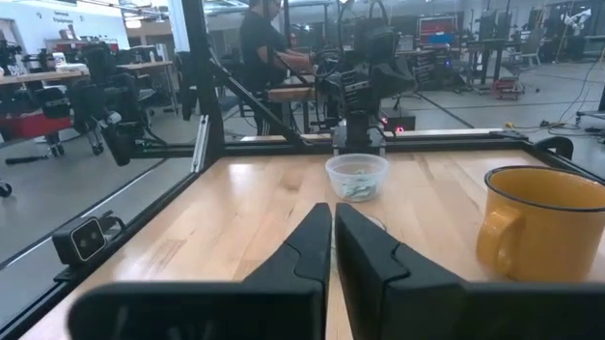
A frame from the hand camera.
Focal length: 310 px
Prompt: Tell me the distance from the viewpoint to the point at (15, 127). Measure in m.
Response: 3.16

Prompt: From the camera's point of view, how much farther is the point at (57, 213) than the point at (386, 220)? Measure in m.
Response: 1.92

Prompt: Which is at a greater distance from the camera, the point at (129, 37) or the point at (13, 16)?
Response: point at (129, 37)

Prompt: Depth reading at the point at (165, 233)? Measure in m.
Response: 0.46

Prompt: Find the distance between the point at (138, 48) and the camera. Measure in m.
Response: 4.22

